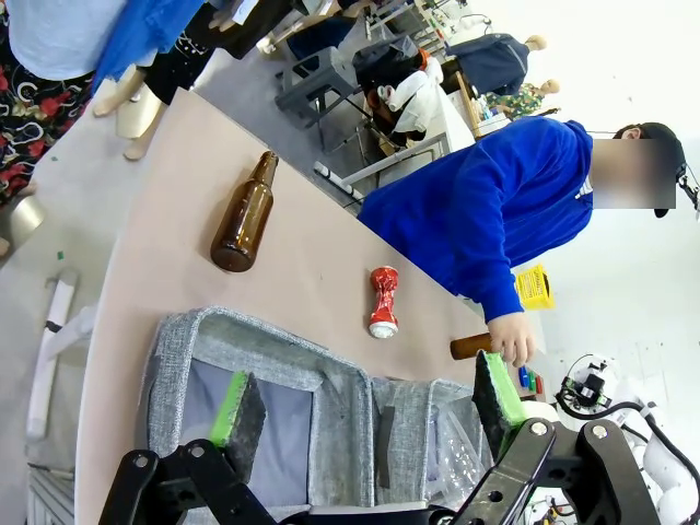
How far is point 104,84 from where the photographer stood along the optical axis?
1.294 metres

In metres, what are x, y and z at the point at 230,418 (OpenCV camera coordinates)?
(-0.037, 0.046, 0.111)

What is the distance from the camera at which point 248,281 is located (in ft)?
1.641

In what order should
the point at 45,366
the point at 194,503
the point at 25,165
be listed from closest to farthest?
the point at 194,503 → the point at 25,165 → the point at 45,366

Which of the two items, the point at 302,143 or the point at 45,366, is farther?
the point at 302,143

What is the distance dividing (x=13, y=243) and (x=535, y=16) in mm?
5013

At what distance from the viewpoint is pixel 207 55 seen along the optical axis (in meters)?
1.086

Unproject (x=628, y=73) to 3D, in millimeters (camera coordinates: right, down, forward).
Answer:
(2938, -2055, 3089)

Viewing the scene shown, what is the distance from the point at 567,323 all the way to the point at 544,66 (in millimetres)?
2892

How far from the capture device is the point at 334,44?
8.467 ft

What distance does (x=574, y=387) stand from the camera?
95.1cm

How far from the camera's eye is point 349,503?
461 millimetres

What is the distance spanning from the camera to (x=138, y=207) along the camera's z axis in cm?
39.4

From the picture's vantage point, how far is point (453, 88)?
3216 mm

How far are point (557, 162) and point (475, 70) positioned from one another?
3.218 meters

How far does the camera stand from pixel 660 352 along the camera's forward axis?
2784mm

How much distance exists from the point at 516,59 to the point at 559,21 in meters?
1.151

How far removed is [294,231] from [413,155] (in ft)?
6.668

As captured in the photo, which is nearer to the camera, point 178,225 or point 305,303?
point 178,225

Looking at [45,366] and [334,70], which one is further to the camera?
[334,70]

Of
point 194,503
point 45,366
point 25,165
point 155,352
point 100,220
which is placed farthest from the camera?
point 100,220

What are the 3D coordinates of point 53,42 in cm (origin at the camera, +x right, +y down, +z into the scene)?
(-29.1, -22.2, 26.2)

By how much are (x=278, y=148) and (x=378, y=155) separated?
1.309 metres
